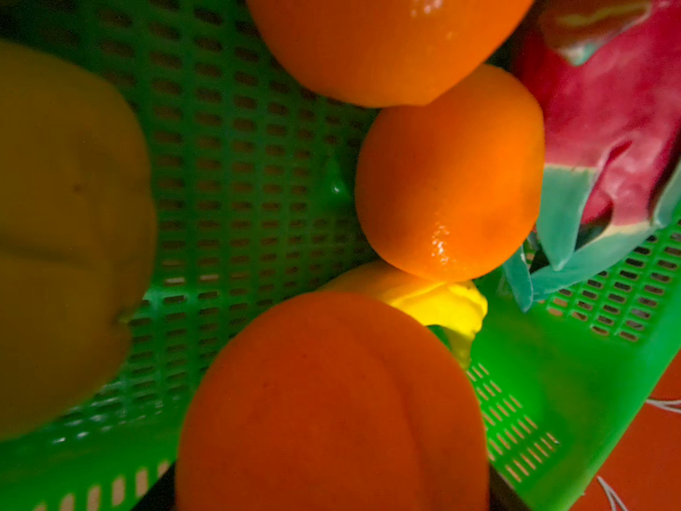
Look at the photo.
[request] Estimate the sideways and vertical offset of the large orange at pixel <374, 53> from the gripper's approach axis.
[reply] 1.1 cm right, 9.5 cm up
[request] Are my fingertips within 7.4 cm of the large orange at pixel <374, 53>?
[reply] no
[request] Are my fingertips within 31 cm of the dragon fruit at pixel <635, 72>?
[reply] yes
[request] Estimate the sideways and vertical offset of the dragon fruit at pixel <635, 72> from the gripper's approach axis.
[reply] 10.1 cm right, 9.5 cm up
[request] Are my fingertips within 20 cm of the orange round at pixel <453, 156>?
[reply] yes
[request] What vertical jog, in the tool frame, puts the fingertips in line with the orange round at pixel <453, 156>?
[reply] 7.3 cm up
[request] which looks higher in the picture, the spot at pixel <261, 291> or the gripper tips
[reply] the spot at pixel <261, 291>
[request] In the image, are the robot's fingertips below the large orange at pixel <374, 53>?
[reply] yes
